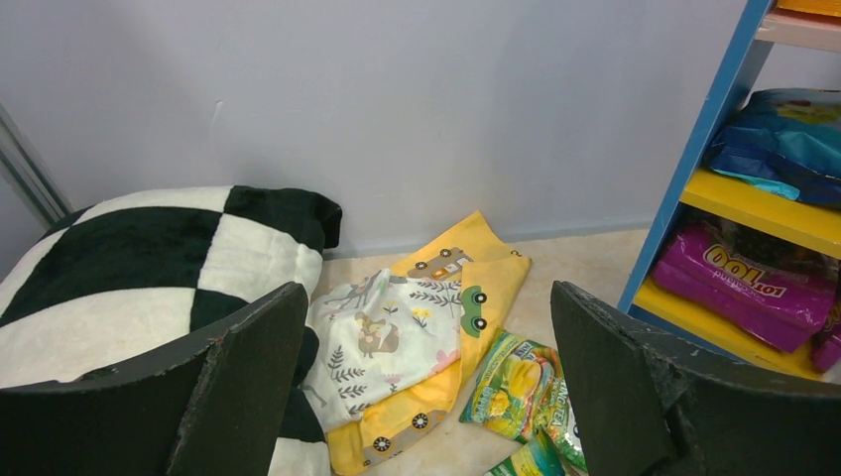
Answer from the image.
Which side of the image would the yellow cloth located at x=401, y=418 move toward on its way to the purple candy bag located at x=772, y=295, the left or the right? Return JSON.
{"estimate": "right"}

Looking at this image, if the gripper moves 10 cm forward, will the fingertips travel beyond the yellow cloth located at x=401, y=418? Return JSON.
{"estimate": true}

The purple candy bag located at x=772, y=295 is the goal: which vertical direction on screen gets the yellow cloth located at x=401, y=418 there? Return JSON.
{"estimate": "up"}

